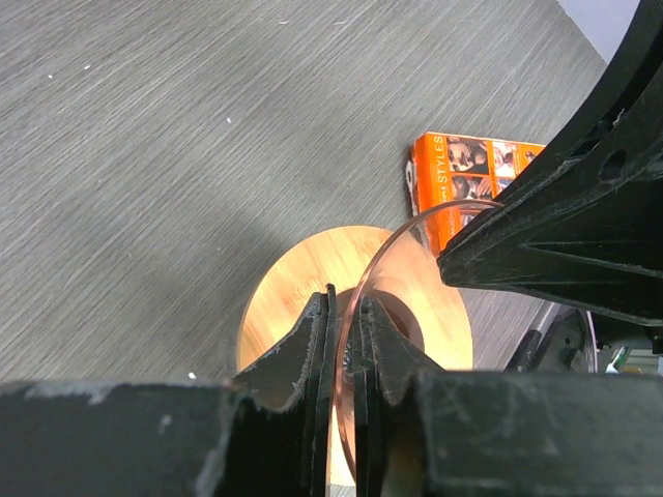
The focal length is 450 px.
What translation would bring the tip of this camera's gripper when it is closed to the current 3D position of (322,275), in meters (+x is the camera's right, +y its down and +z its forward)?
(-0.009, -0.006, 0.056)

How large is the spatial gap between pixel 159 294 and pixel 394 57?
0.876 ft

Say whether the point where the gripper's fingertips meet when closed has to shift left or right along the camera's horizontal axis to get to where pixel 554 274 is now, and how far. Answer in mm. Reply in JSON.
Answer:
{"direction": "right", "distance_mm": 76}

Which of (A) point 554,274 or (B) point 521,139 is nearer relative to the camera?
(A) point 554,274

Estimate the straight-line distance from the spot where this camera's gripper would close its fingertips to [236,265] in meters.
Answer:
0.17

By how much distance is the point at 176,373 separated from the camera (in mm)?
279

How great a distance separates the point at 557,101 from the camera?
1.450 ft

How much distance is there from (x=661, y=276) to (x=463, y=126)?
287 millimetres

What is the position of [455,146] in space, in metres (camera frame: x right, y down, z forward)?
(0.100, -0.082, 0.354)

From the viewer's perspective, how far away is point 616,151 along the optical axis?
0.12 meters

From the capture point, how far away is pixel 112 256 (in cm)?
27.8

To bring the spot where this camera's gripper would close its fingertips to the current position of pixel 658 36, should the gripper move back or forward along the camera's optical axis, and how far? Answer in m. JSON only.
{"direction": "back", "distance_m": 0.042}

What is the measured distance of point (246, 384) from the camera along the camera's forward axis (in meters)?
0.08

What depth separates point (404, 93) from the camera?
14.79 inches

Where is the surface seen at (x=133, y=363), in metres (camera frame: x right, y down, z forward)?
(-0.118, 0.069, 0.272)

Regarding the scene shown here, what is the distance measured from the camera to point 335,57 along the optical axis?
35.7cm

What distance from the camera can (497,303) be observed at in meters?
0.37

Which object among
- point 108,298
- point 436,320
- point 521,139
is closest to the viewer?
point 436,320

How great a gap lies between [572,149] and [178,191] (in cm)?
23.9

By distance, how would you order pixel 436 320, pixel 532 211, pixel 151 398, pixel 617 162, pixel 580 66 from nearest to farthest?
pixel 151 398 → pixel 617 162 → pixel 532 211 → pixel 436 320 → pixel 580 66

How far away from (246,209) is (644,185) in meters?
0.24

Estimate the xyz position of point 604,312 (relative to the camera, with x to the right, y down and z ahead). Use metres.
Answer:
(0.095, 0.022, 0.150)

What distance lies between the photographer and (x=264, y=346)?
19.1cm

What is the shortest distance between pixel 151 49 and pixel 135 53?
0.01 m

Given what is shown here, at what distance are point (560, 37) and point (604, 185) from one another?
0.43 metres

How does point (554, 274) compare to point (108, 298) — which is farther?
point (108, 298)

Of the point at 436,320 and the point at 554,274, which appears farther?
the point at 436,320
